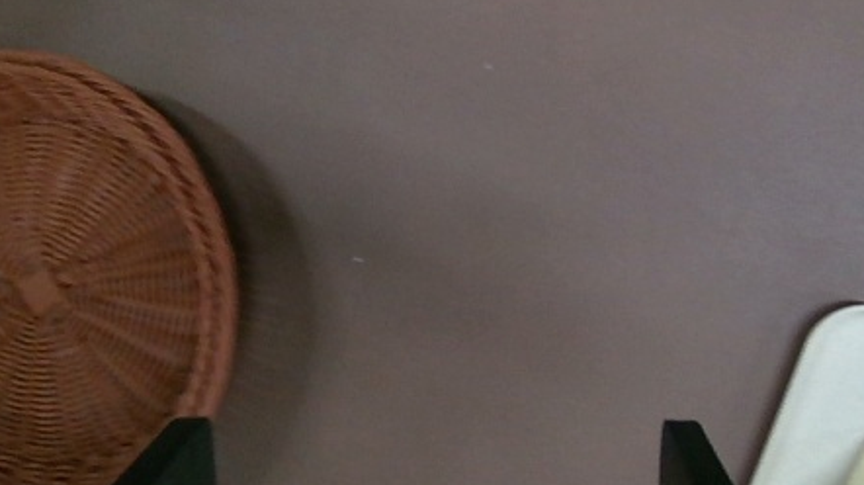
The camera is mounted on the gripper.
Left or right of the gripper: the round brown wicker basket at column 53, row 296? left
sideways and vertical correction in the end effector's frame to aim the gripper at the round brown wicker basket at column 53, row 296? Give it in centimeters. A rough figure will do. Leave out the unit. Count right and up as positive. [-27, -7]
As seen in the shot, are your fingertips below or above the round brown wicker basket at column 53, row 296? below
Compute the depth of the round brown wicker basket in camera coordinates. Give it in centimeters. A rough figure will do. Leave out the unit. 47
